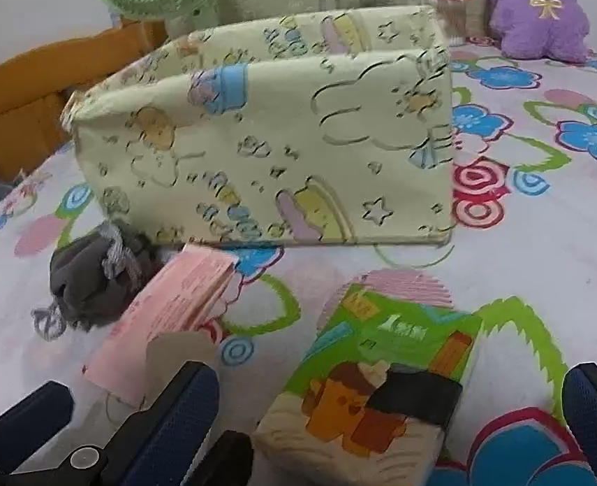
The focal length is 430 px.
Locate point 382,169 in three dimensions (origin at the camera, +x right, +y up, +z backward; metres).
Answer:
(0.036, 0.032, -0.182)

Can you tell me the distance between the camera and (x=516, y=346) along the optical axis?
14.8 cm

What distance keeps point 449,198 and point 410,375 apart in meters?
0.093

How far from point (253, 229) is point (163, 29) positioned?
64.2cm

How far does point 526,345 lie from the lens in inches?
5.79

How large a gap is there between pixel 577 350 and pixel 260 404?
0.410 ft

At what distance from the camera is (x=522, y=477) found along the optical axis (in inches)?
4.24

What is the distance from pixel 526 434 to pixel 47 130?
1048 mm

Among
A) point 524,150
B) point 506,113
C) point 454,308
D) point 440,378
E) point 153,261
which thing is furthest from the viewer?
point 506,113

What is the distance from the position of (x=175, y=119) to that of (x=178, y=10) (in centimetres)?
39.5

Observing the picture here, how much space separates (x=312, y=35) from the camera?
0.943 ft

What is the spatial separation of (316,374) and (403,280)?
7.8 centimetres

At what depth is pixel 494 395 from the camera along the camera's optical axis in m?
0.135

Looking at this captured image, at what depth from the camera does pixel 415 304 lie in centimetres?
14.7

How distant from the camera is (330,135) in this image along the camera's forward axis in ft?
0.578

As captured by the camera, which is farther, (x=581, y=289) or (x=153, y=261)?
(x=153, y=261)

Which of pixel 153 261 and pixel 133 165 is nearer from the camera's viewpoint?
pixel 133 165

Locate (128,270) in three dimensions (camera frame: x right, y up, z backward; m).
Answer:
(-0.087, -0.014, -0.207)

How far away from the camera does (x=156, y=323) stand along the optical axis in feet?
0.625

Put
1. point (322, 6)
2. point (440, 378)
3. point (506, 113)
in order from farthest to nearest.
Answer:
point (322, 6)
point (506, 113)
point (440, 378)

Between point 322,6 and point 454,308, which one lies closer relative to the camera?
point 454,308

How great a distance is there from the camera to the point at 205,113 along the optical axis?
0.183 m

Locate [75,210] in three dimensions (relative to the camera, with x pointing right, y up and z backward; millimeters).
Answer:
(-191, 27, -330)
